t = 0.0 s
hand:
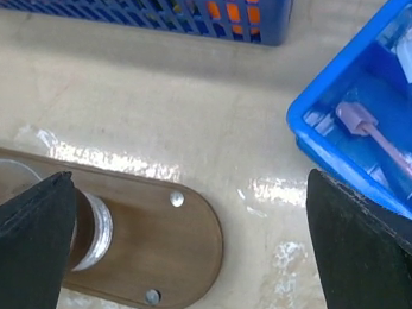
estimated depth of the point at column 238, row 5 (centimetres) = 32.4
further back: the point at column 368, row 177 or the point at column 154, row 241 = point at column 154, row 241
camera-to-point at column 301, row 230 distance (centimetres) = 37.8
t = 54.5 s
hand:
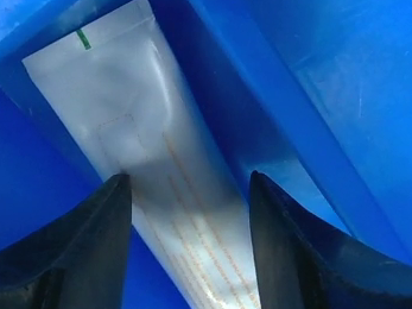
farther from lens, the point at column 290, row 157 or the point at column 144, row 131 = point at column 290, row 157
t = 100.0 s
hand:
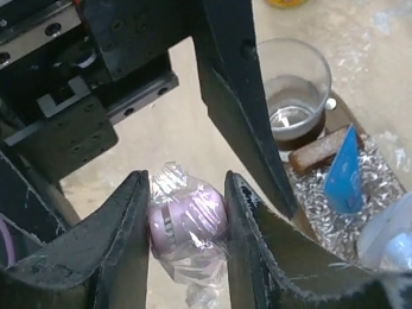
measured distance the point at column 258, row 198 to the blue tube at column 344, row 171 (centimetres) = 20.4
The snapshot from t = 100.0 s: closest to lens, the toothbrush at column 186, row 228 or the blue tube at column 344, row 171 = toothbrush
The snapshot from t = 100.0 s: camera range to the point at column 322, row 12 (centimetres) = 53.6
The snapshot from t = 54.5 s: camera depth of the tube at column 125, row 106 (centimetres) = 13.0
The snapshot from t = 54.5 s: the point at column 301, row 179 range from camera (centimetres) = 16.6
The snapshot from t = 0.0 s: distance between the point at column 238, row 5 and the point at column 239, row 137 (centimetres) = 11.9
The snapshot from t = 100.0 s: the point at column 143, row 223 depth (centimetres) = 11.6
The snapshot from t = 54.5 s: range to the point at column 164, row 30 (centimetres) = 13.9
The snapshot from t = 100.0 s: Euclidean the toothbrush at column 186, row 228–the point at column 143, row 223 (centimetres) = 1.3
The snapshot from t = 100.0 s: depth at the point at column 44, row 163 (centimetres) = 20.9
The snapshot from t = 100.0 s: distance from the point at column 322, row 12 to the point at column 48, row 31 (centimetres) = 44.2
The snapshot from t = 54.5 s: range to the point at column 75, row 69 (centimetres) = 12.6
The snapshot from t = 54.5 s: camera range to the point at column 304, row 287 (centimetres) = 7.6
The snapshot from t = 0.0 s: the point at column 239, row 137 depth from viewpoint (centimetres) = 40.1
